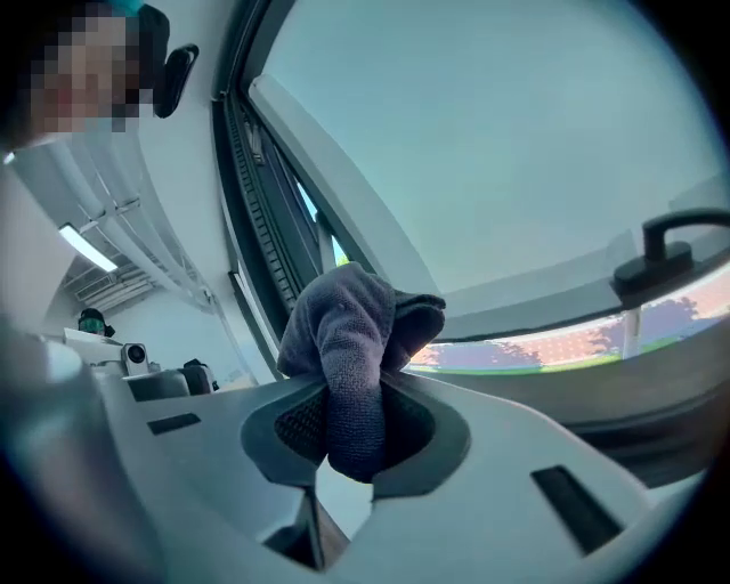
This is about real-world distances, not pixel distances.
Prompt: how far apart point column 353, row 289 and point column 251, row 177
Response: around 12.0 in

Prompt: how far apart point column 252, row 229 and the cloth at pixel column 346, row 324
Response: around 10.4 in

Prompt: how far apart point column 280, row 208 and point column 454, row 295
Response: around 13.2 in

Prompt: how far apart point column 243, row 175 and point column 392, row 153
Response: around 10.2 in

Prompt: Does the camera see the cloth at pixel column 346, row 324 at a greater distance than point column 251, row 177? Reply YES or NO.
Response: NO

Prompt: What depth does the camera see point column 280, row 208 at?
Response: around 10.7 in

